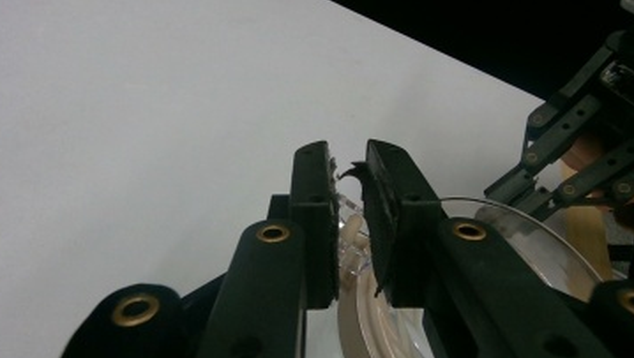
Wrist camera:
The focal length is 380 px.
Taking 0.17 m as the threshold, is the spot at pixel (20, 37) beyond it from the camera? yes
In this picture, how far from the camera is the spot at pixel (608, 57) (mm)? about 188 mm
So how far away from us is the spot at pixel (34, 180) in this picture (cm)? about 20.8 cm
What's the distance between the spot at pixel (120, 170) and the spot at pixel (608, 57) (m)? about 0.270 m
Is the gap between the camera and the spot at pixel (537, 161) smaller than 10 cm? no
